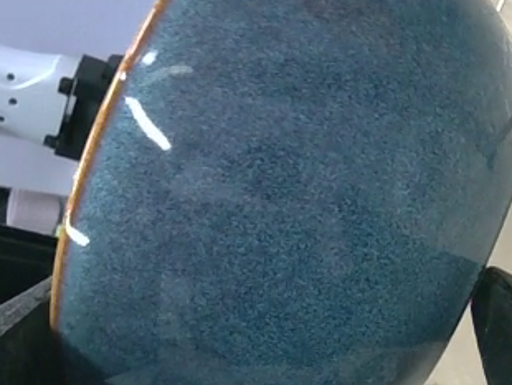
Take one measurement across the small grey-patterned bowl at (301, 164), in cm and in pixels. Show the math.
Real size ≈ 7.3 cm
Edges: (107, 100), (481, 266)
Size in the image = √((481 - 107)² + (266 - 100)²) = 409 px
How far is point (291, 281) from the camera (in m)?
0.105
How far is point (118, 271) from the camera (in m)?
0.106
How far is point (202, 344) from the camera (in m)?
0.108
